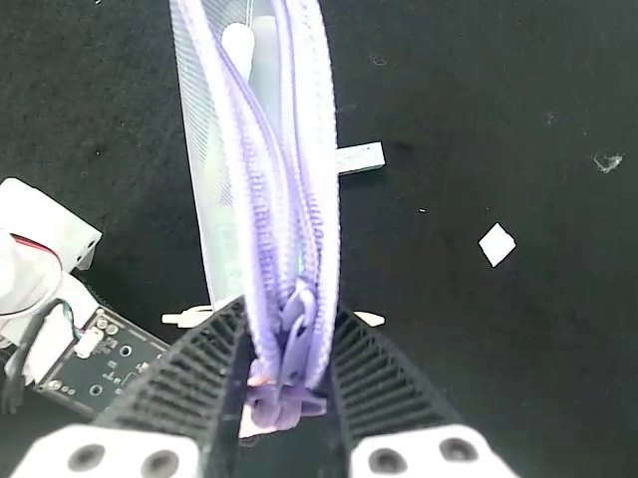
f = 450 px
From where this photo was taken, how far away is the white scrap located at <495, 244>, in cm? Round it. Approximately 32cm
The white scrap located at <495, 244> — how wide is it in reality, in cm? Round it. Approximately 2cm
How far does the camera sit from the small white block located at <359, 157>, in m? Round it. Approximately 0.30m
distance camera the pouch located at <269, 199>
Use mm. Approximately 110mm
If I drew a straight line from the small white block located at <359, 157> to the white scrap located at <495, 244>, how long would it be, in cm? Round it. Approximately 11cm
